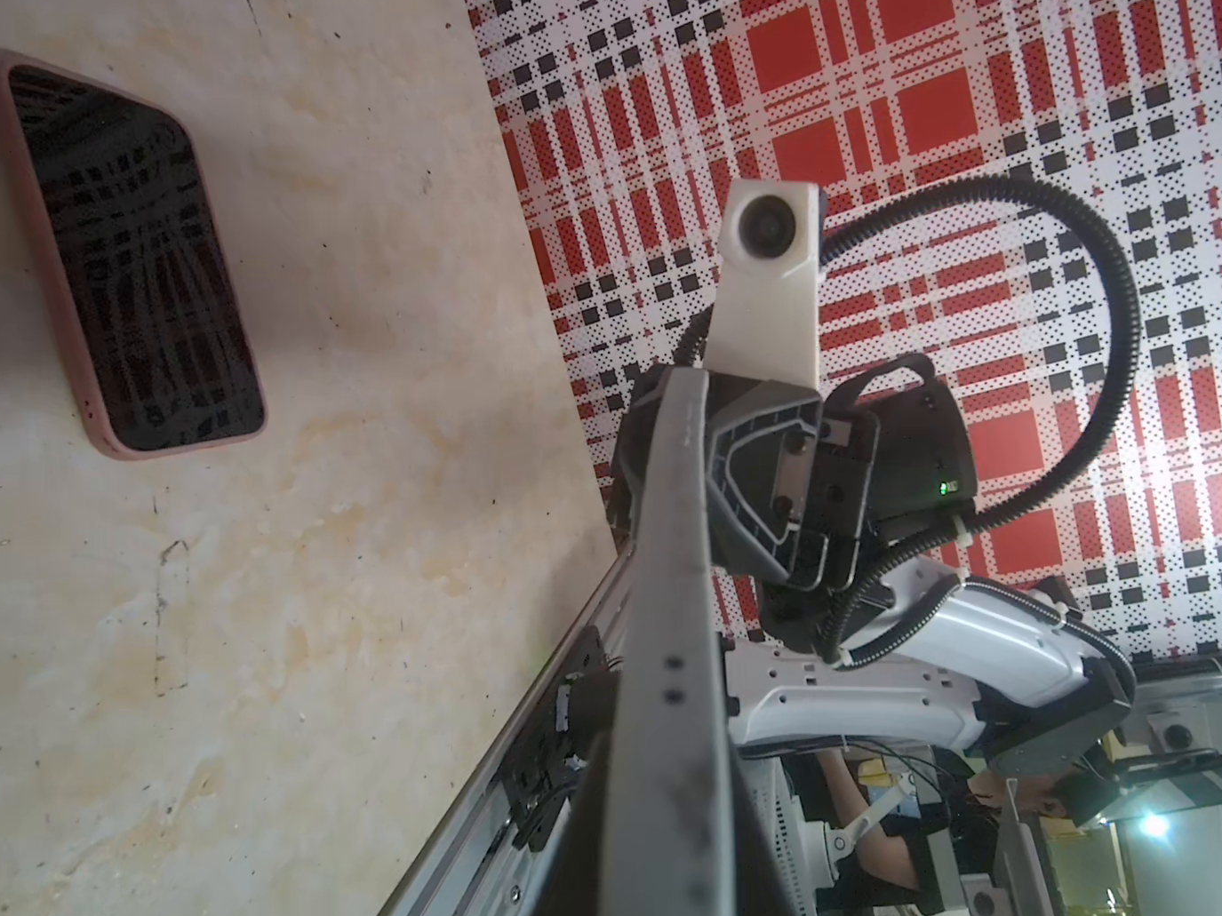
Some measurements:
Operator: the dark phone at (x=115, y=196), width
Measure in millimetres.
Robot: 74
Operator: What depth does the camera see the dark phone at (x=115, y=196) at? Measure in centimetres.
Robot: 25.3
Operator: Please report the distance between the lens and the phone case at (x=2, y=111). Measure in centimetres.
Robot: 22.3
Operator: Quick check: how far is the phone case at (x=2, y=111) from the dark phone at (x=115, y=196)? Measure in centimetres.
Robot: 3.8
